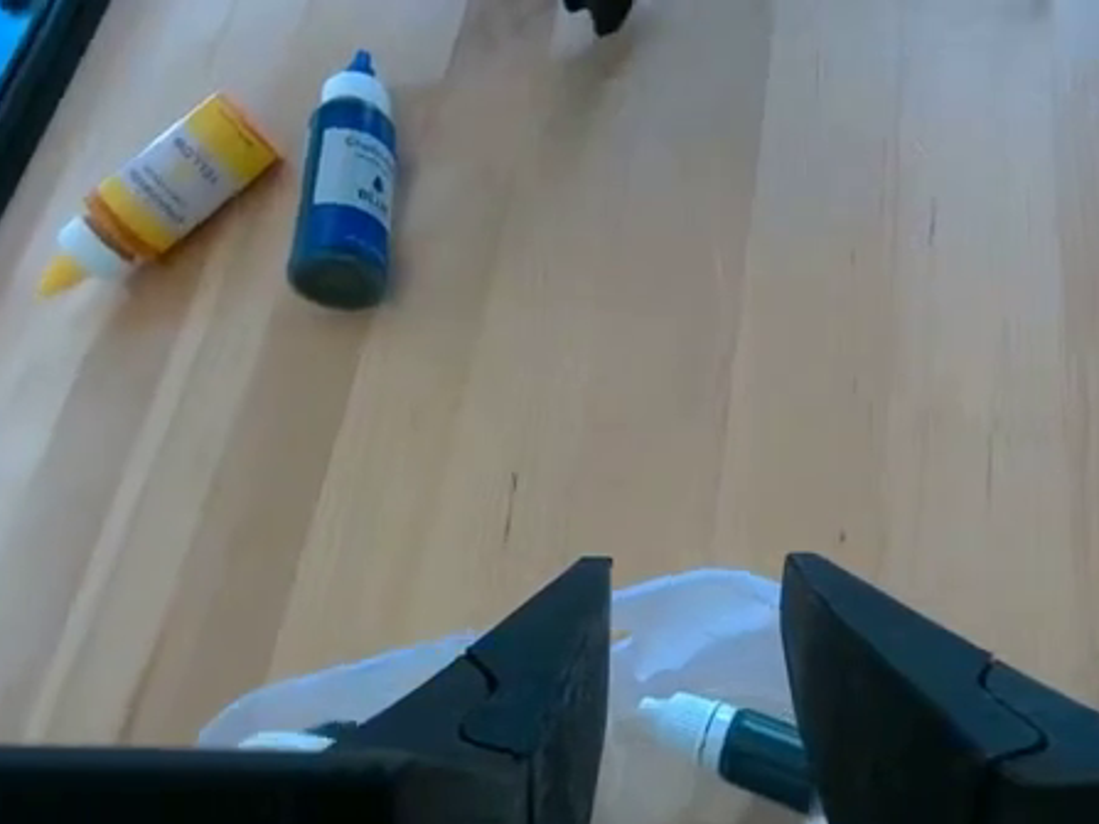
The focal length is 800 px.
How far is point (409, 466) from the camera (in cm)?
27.6
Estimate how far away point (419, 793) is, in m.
0.04
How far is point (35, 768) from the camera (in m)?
0.04
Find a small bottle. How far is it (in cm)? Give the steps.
Pixel: (338, 266)
Endpoints: (303, 176), (394, 183)
Size in the image = √((394 − 303)² + (183 − 176)²) = 91 px
Physical size ≈ 3.3 cm
Distance = focal length × physical size ÷ size in the image = 800 × 3.3 ÷ 91 = 29.0 cm
